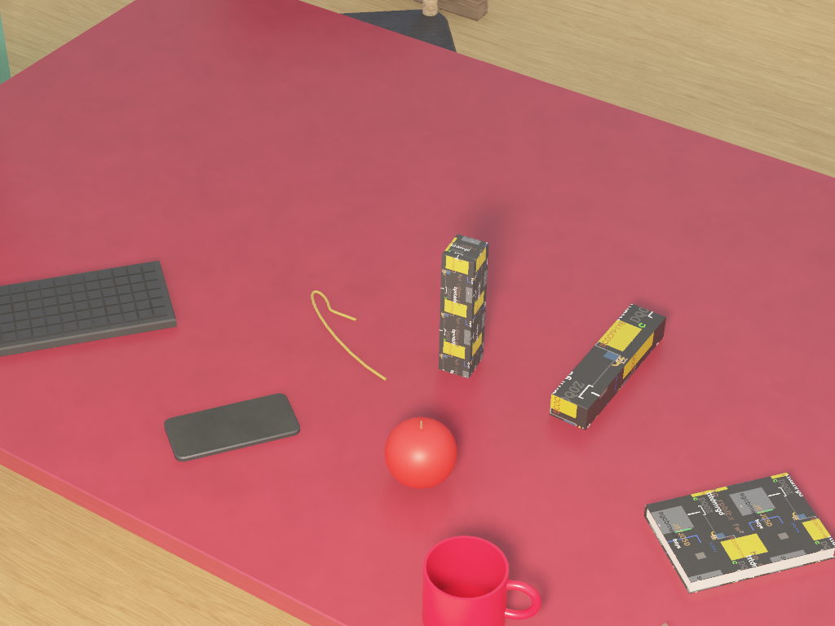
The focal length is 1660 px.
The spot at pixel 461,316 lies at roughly 1.99 metres from the camera.
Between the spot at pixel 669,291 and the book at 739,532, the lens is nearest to the book at 739,532.
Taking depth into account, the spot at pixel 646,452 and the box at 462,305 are 0.28 metres apart.
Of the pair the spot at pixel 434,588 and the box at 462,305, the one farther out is the box at 462,305.
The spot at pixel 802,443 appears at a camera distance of 1.97 metres.
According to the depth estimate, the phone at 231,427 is 1.97 metres from the camera.
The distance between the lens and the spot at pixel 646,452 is 1.95 metres.
